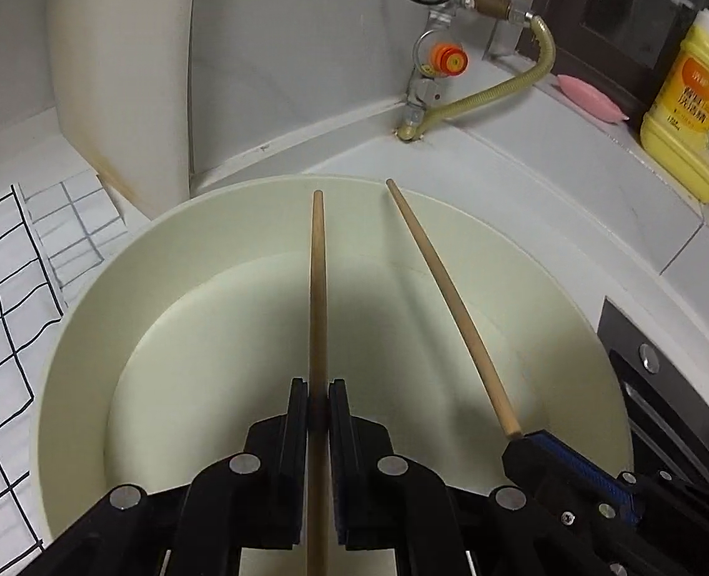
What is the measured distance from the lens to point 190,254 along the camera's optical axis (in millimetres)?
205

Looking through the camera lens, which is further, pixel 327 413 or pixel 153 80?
pixel 153 80

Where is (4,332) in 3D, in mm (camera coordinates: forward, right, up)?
(185, -244, -30)

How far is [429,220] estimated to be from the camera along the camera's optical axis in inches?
9.91

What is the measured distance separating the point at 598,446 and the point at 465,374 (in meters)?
0.10

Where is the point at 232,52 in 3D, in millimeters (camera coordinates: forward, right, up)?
(219, -80, 164)

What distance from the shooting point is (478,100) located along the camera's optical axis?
1.212ft

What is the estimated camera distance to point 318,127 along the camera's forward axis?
35.5cm

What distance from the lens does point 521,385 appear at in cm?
23.8

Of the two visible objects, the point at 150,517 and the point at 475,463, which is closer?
the point at 150,517

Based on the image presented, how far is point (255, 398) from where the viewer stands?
19.5cm

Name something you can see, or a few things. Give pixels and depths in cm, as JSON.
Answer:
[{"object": "valve assembly", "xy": [448, 1], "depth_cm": 30.7}, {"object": "soap dish", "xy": [589, 95], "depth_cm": 34.9}, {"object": "counter", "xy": [598, 201], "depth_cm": 37.9}, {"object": "round basin", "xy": [86, 326], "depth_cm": 14.4}]

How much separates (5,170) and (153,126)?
0.888 feet

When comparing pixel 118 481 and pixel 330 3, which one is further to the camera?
pixel 330 3

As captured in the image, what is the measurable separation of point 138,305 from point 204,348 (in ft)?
0.15

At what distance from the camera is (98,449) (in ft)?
0.47

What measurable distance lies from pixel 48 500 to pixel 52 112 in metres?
0.44

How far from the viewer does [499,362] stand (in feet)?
0.81
